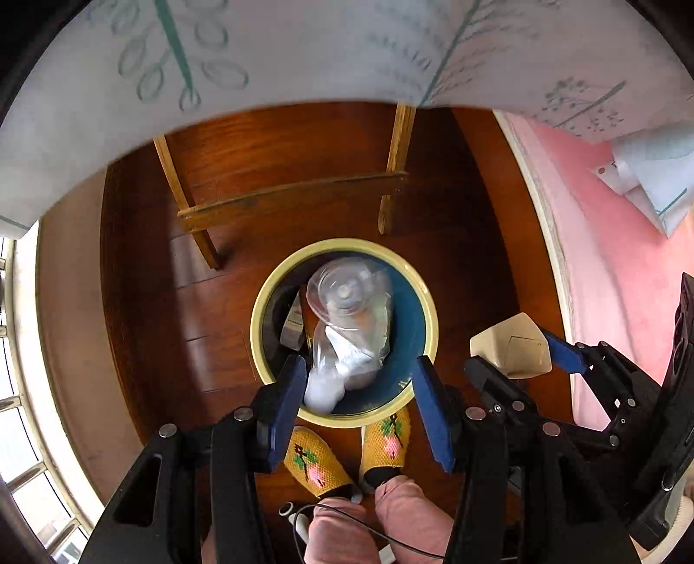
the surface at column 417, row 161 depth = 626 mm
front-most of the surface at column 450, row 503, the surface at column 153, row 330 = The surface at column 153, row 330
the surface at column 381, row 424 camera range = 511 mm
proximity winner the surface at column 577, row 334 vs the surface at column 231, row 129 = The surface at column 577, row 334
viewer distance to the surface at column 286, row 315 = 453 mm
